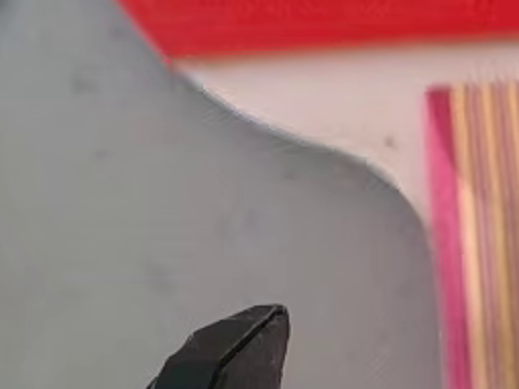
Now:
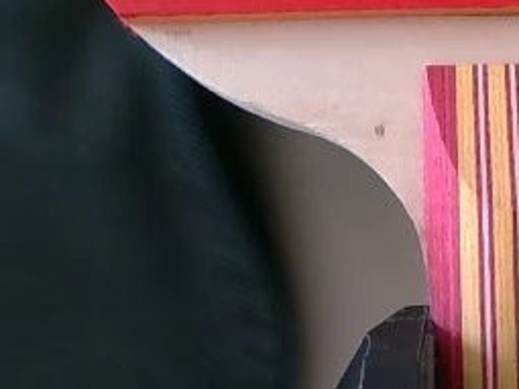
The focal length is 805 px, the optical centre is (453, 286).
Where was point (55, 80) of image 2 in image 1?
out of view
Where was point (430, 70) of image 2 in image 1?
moved
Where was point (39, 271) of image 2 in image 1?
out of view
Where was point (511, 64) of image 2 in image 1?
moved
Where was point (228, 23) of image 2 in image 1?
moved
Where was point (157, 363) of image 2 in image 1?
out of view
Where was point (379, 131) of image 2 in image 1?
moved
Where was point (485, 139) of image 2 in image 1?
moved
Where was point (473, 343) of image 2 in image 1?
moved
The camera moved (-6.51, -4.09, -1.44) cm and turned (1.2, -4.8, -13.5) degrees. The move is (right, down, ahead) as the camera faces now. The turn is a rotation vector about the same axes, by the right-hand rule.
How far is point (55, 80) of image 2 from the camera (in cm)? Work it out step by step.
Match in image 1: out of view, so can't triangulate
Depth ~ 16.2 cm
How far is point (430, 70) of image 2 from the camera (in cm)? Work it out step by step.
Match in image 1: it moved, so can't triangulate
Depth ~ 10.9 cm
